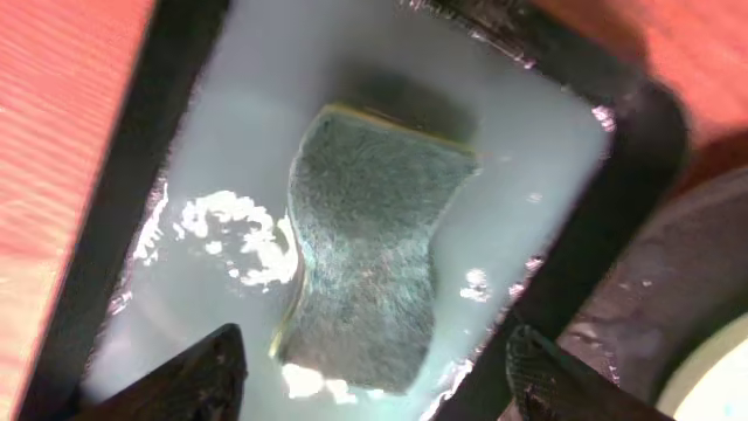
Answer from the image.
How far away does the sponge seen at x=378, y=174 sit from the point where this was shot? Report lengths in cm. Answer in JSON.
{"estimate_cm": 14.5}
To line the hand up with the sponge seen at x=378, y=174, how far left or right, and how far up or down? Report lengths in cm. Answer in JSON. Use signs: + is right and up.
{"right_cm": 0.1, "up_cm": 2.1}
